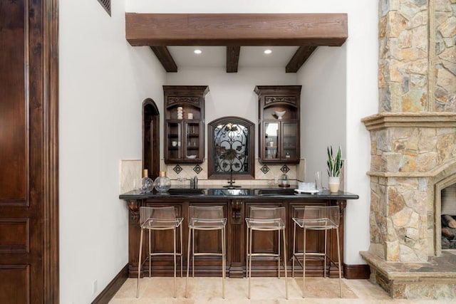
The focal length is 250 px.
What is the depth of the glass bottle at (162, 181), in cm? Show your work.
Edge pixels: (161, 170), (161, 193)
Real size ≈ 29.4 cm
Size in pixels = 193 − 170 = 23 px
Distance from the camera = focal length × real size / size in pixels = 250 × 29.4 / 23 = 319.6 cm
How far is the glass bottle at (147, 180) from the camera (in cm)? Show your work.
Edge pixels: (147, 169), (146, 193)
Real size ≈ 31.2 cm
Size in pixels = √((147 − 146)² + (193 − 169)²) = 24 px
Distance from the camera = focal length × real size / size in pixels = 250 × 31.2 / 24 = 325.0 cm
